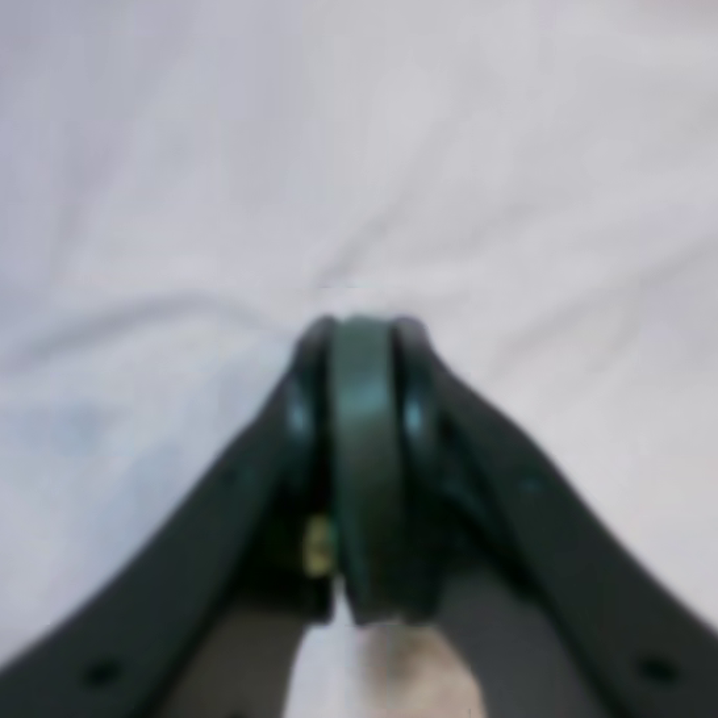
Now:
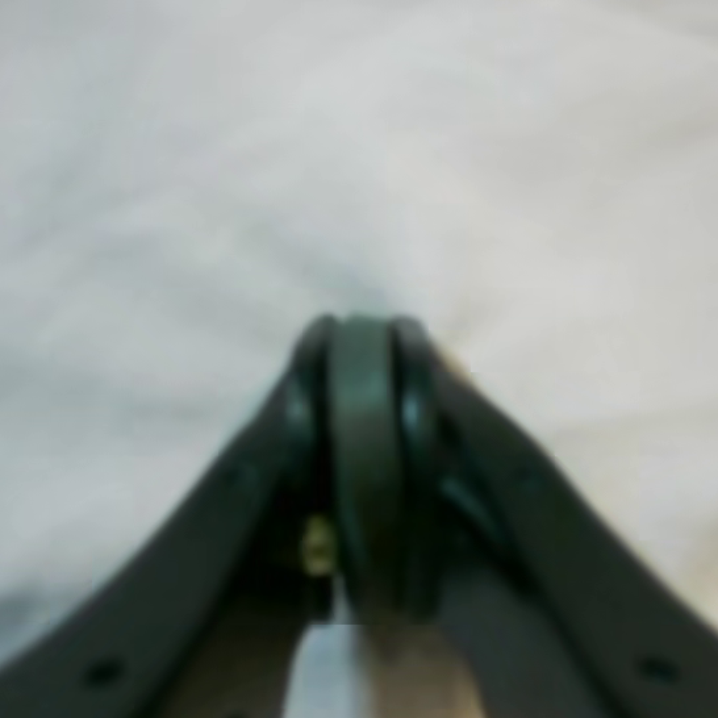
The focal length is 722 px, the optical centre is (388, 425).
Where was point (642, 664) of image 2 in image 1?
on the gripper
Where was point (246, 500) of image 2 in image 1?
on the gripper
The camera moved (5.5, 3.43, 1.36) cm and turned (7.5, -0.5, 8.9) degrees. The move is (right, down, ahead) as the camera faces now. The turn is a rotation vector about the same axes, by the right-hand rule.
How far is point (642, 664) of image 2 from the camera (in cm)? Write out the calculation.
In image 1: it moves with the camera, so can't triangulate
Depth ≈ 6.0 cm
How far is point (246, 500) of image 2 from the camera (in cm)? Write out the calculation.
In image 1: it moves with the camera, so can't triangulate
Depth ≈ 8.1 cm
